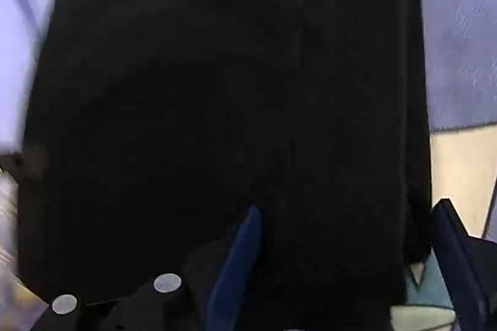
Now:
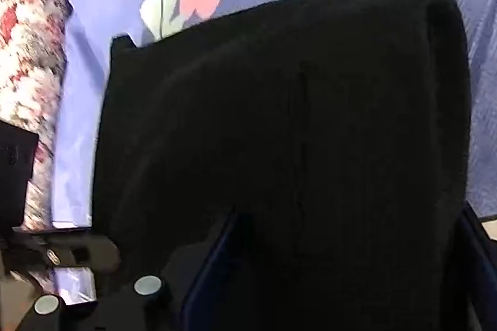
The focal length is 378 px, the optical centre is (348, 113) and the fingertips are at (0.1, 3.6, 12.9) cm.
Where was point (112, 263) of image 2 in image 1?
[41, 168]
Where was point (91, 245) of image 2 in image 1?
[25, 156]
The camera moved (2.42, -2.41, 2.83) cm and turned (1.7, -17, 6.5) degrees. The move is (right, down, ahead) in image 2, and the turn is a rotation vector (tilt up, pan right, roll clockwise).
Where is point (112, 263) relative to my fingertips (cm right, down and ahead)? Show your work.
Match in image 1: (41, 168)
Lens distortion: too large to triangulate
Depth ≈ 16.4 cm
Right of the camera ≈ -12.8 cm
Down from the camera ≈ 8.1 cm
From the fingertips = (right, down, depth) - fingertips = (-12.8, 8.1, 16.4) - (0.1, 3.6, 12.9) = (-12.9, 4.5, 3.5) cm
Between the fingers? no
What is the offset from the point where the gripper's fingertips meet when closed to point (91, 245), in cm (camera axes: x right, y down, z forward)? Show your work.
Match in image 1: (25, 156)
Lens distortion: too large to triangulate
Depth ≈ 15.7 cm
Right of the camera ≈ -13.6 cm
Down from the camera ≈ 7.0 cm
From the fingertips = (right, down, depth) - fingertips = (-13.6, 7.0, 15.7) - (0.1, 3.6, 12.9) = (-13.7, 3.4, 2.8) cm
Between the fingers? no
